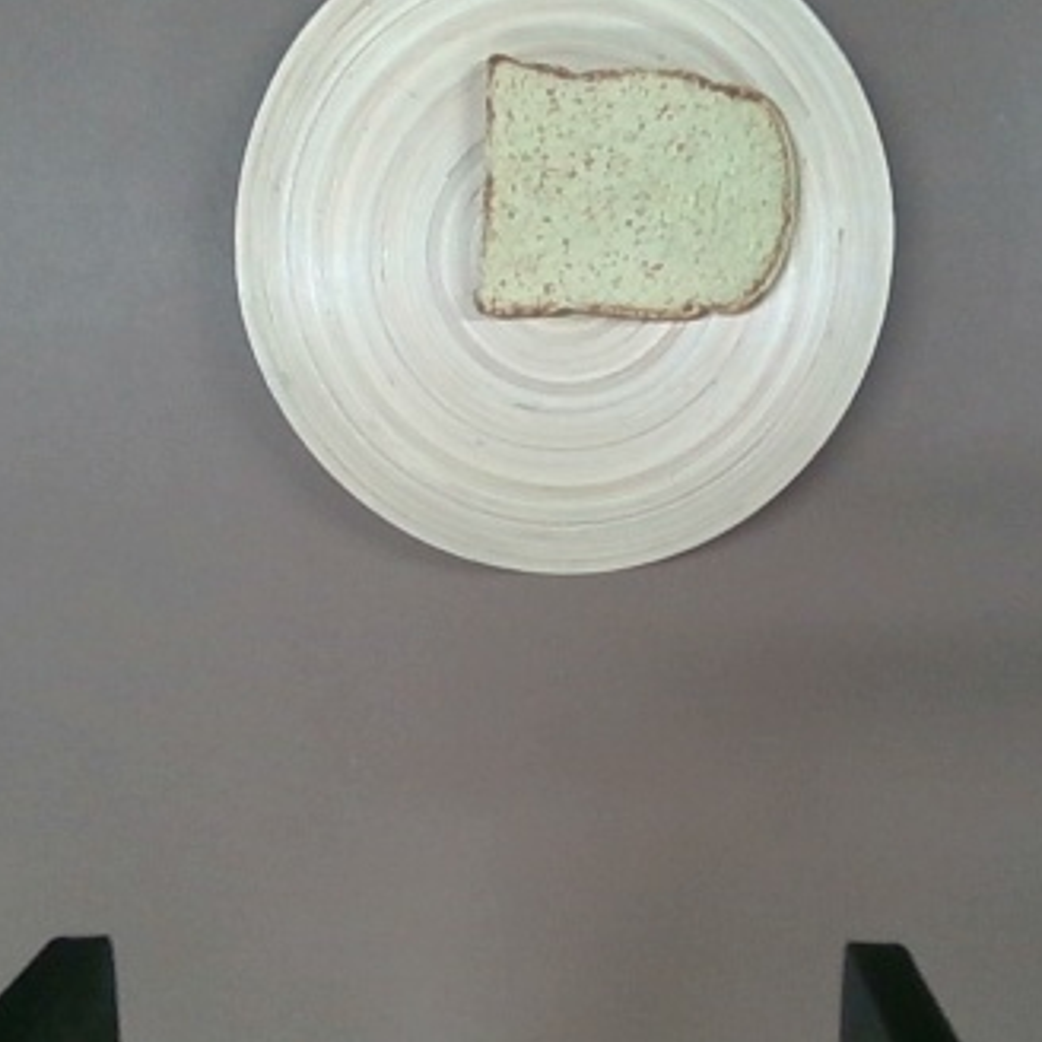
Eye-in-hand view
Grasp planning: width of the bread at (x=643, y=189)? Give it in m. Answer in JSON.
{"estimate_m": 0.141}

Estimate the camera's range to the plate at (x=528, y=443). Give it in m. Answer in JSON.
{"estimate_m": 0.601}

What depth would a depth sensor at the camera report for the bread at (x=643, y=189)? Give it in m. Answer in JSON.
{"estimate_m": 0.563}

